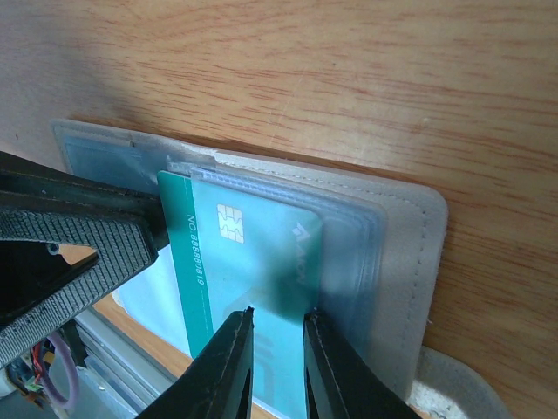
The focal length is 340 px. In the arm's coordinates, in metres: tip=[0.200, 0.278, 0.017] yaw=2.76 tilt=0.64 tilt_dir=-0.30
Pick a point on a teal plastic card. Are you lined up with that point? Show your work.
Teal plastic card: pixel (247, 249)
Spot straight below the gripper: (286, 320)
Offset right in the image ≈ -0.013 m
Offset up in the image ≈ 0.019 m
Image right, in the arm's axes = (cos(yaw), sin(yaw)) = (cos(2.76), sin(2.76)) = (-0.928, 0.372)
Image up, in the arm's axes = (-sin(yaw), cos(yaw)) = (-0.372, -0.928)
Move = offset right · image right + offset up · image up = -0.013 · (-0.928, 0.372) + 0.019 · (-0.372, -0.928) = (0.005, -0.022) m
Goal = tip + move = (0.200, 0.278) + (0.005, -0.022) = (0.205, 0.256) m
Distance to move = √(0.005² + (-0.022)²) = 0.023 m
Lined up (within 0.02 m)? 0.023 ≥ 0.02, so no
